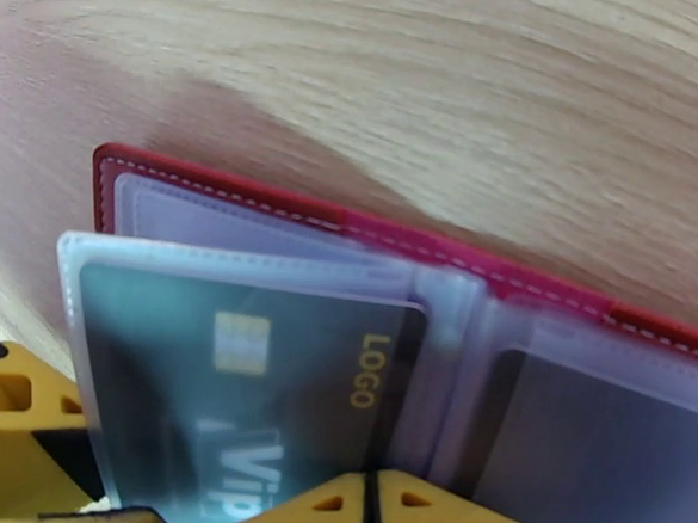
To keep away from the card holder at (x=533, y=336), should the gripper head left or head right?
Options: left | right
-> left
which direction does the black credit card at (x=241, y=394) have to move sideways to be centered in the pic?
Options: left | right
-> right
